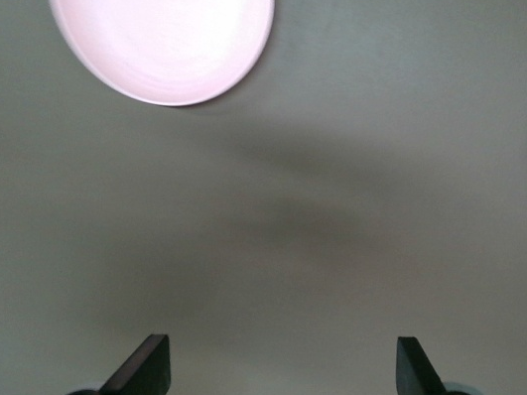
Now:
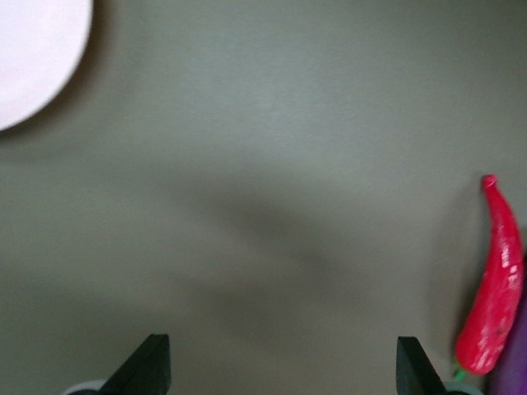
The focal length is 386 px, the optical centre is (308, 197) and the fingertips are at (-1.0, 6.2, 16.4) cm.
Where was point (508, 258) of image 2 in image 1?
out of view
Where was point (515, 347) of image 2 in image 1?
out of view
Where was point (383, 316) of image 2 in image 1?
[493, 187]
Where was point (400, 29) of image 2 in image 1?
out of view
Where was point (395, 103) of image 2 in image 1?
[497, 18]
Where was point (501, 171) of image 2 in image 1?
out of view
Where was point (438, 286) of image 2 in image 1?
out of view
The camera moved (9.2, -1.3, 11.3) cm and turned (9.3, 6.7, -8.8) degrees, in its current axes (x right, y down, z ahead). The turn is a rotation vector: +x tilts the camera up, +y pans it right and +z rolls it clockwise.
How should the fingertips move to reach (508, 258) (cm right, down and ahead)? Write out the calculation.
In image 1: out of view, so can't triangulate
Depth ≈ 28.7 cm
Right of the camera = (x - centre x) * depth / focal length = (508 - 308) * 28.7 / 386 = 14.9 cm
Down from the camera = (y - centre y) * depth / focal length = (258 - 197) * 28.7 / 386 = 4.5 cm
Offset = (right, down, depth) - fingertips = (14.9, 4.5, 28.7) - (-1.0, 6.2, 16.4) = (15.9, -1.7, 12.3) cm
Between the fingers? no
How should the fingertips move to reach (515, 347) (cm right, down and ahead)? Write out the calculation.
In image 1: out of view, so can't triangulate
Depth ≈ 30.1 cm
Right of the camera ≈ 16.3 cm
Down from the camera ≈ 11.8 cm
Offset = (right, down, depth) - fingertips = (16.3, 11.8, 30.1) - (-1.0, 6.2, 16.4) = (17.3, 5.6, 13.7) cm
Between the fingers? no
